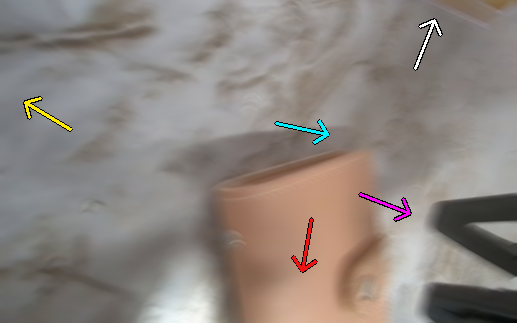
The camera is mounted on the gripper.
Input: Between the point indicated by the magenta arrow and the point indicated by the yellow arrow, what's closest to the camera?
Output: The point indicated by the yellow arrow
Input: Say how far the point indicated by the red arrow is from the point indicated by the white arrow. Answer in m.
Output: 0.173 m
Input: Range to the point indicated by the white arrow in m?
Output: 0.201 m
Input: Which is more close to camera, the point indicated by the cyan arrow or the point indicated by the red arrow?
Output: The point indicated by the red arrow
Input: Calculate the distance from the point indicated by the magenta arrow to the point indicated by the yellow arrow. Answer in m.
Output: 0.192 m
